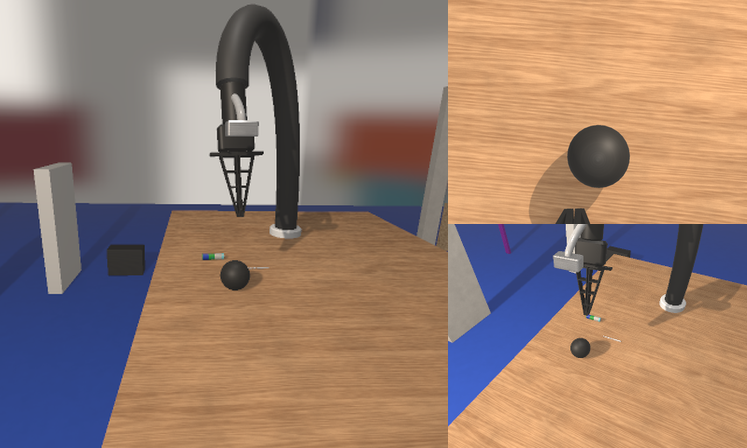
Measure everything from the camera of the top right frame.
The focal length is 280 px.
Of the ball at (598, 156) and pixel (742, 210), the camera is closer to the ball at (598, 156).
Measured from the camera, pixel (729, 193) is 27.1 centimetres away.
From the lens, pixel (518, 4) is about 28.4 centimetres away.
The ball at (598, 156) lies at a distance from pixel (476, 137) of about 13.7 centimetres.
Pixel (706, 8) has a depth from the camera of 28.0 centimetres.
